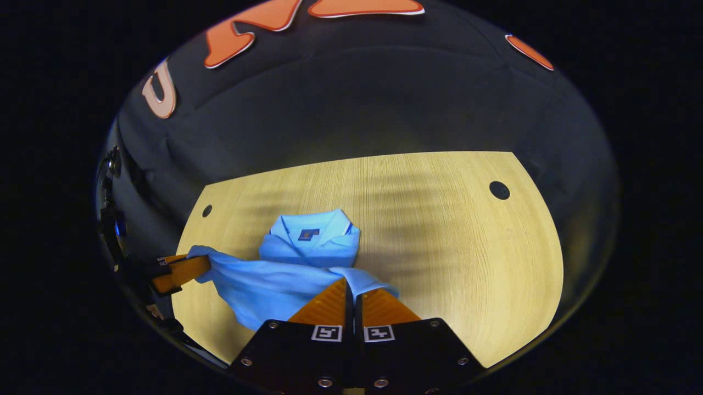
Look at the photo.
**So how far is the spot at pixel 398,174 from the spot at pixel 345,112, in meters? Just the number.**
0.188

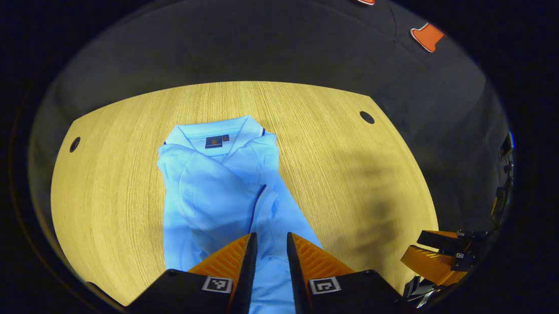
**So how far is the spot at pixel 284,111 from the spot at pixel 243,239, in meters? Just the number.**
0.314

